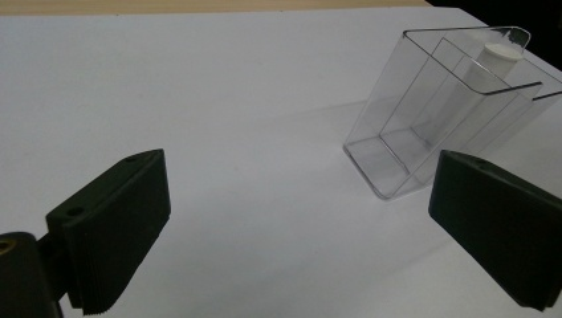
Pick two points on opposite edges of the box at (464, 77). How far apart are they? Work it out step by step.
True span ≈ 16.3 cm
Edge pixels: (352, 162), (526, 32)
Span in pixels = √((526 − 352)² + (162 − 32)²) = 217 px
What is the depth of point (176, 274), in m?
0.155
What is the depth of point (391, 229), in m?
0.201
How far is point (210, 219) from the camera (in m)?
0.179
